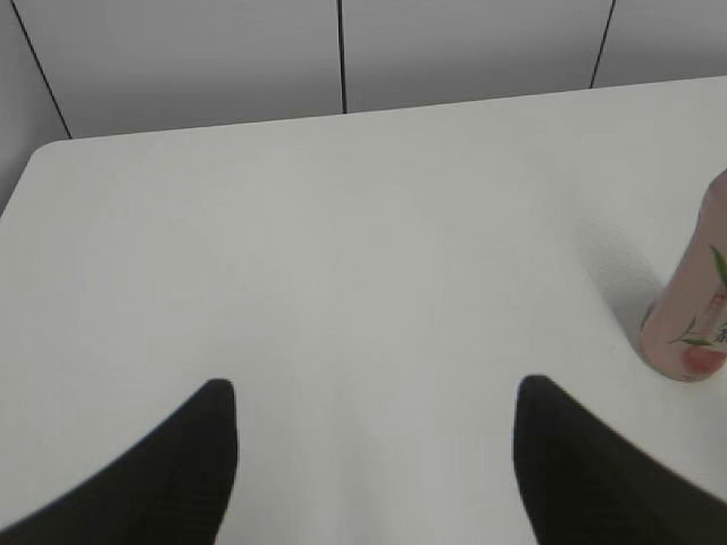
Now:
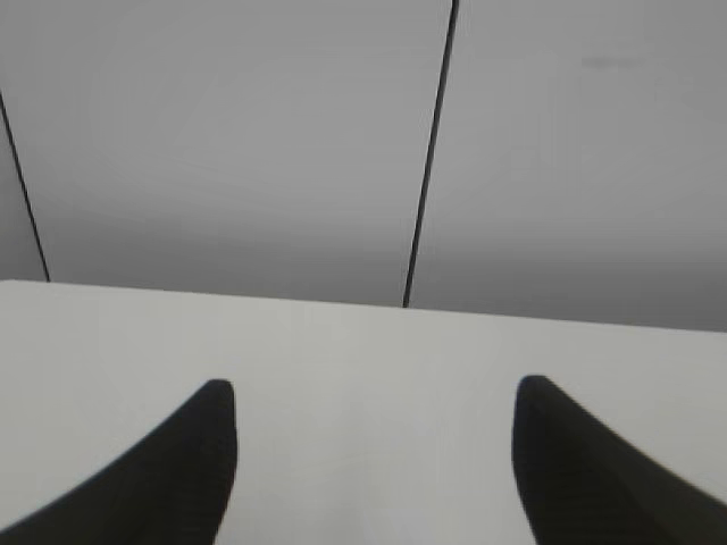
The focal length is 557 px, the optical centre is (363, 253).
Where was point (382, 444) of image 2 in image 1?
[353, 178]
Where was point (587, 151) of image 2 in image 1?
out of view
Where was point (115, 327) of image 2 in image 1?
[163, 146]
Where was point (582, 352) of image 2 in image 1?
[485, 117]
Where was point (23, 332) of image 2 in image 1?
[102, 156]
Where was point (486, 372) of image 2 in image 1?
[419, 137]
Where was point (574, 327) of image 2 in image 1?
[480, 104]
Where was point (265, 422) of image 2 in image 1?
[278, 178]
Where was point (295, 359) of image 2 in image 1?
[290, 146]
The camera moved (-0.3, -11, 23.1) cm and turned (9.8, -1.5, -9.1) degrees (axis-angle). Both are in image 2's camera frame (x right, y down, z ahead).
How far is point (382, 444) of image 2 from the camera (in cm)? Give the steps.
Match in image 1: (353, 178)
Lens distortion: small
Corrected for the turn = (353, 178) rotated by (-9.8, 1.5, 9.1) degrees = (372, 274)
Disparity in y = 274 - 444 = -170 px
Pixels from centre = 274 - 253 = 21 px
Depth = (focal length · move down - pixels from centre · move ahead) / disparity = (557 · (-11) - 21 · 23.1) / (-170) = (-6127 - 485.1) / (-170) = -6612.1 / (-170) = 38.9 cm
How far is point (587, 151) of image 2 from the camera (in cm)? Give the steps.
Match in image 1: out of view, so can't triangulate
Estimated depth ≈ 56.6 cm
